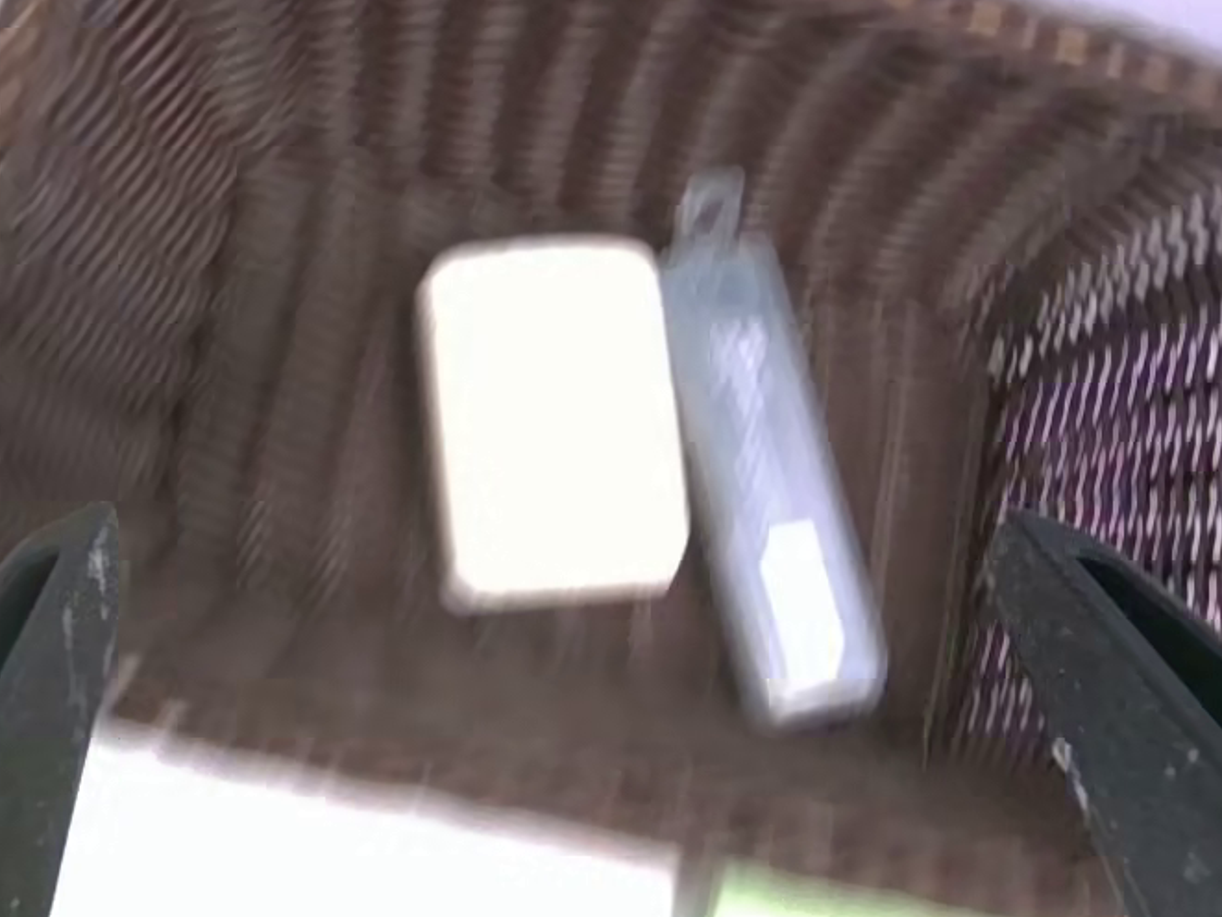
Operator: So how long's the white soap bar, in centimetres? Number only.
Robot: 9.8
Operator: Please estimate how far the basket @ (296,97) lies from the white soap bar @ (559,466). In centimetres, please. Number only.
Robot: 12.8
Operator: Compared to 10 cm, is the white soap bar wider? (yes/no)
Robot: no
